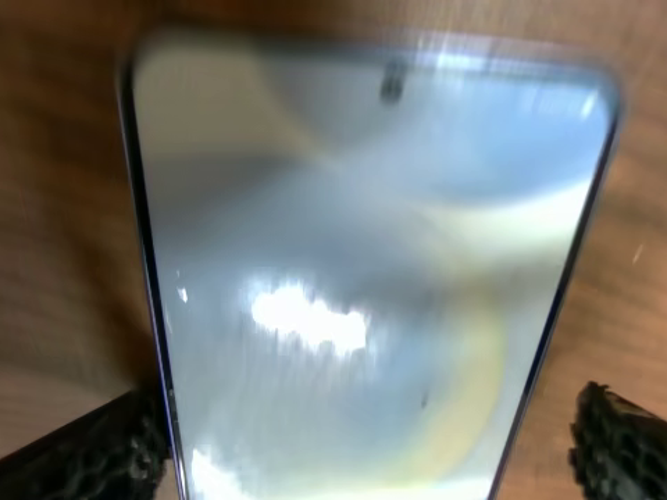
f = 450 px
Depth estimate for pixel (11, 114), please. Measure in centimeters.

7.2cm

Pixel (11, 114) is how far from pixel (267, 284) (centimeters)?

4.7cm

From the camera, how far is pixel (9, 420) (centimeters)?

10.0cm

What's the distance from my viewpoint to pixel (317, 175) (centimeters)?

7.5cm

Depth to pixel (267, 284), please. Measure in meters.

0.084m

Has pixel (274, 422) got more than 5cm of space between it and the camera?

yes

